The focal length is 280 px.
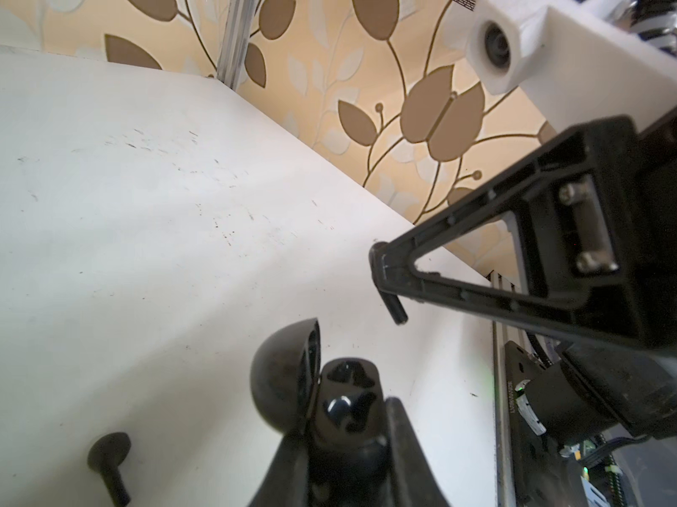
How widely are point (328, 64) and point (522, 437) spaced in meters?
0.652

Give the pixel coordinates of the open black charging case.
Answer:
(349, 381)

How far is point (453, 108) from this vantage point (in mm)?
512

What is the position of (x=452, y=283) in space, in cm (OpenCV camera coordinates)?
(4.1, 1.0, 9.9)

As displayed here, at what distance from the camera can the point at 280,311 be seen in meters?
0.261

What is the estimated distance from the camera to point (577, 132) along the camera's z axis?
0.084 m

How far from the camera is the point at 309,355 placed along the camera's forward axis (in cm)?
8.9

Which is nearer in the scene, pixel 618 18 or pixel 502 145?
pixel 618 18

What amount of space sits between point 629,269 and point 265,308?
236 millimetres

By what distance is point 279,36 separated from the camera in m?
0.616

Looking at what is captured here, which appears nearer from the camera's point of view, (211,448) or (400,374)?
(211,448)

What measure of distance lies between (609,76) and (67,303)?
0.988 feet

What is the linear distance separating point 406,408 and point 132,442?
193mm

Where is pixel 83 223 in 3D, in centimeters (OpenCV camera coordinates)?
(-20.6, -2.3, 23.9)

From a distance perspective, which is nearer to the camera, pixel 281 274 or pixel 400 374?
pixel 400 374

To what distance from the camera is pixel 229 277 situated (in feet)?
0.863

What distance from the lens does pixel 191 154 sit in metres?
0.382

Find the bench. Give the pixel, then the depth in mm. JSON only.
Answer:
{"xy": [120, 219], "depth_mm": 257}

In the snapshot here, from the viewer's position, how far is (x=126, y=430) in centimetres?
15.9
